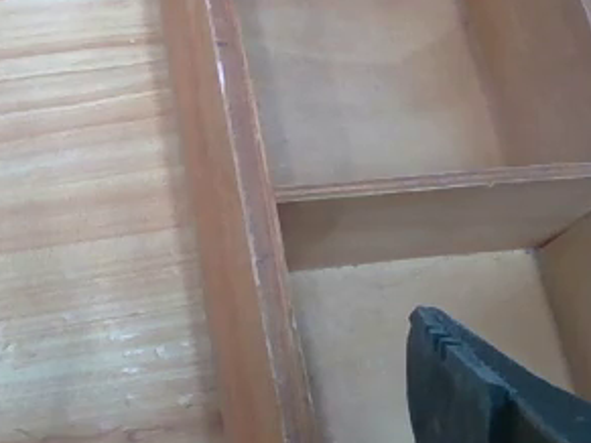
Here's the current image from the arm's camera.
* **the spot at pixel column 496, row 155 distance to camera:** 23 cm
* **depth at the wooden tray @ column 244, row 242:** 16 cm
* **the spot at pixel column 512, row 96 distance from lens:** 23 cm
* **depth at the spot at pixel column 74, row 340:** 19 cm
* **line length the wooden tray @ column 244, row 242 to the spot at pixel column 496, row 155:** 10 cm
